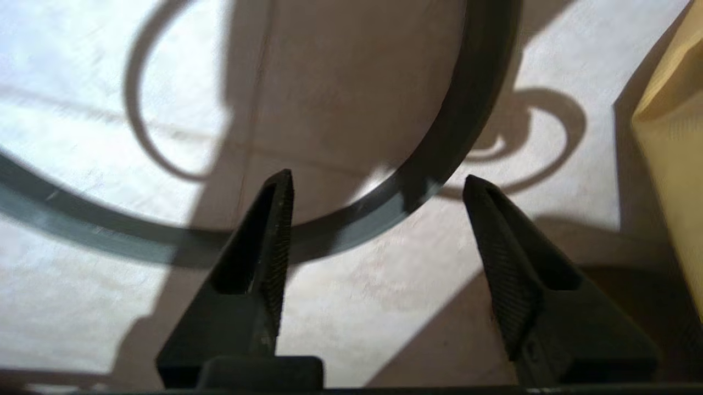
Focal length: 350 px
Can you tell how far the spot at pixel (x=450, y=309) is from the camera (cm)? 30.9 centimetres from the camera.
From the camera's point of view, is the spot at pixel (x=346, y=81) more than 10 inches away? no
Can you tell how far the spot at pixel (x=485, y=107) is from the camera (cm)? Roughly 15.6 centimetres.
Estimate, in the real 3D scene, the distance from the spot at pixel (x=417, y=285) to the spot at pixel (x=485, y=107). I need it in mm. It's about 162 millimetres.
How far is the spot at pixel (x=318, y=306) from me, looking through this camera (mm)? Somewhere near 293 millimetres.
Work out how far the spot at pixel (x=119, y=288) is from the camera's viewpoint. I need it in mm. Roughly 256 millimetres from the viewpoint.
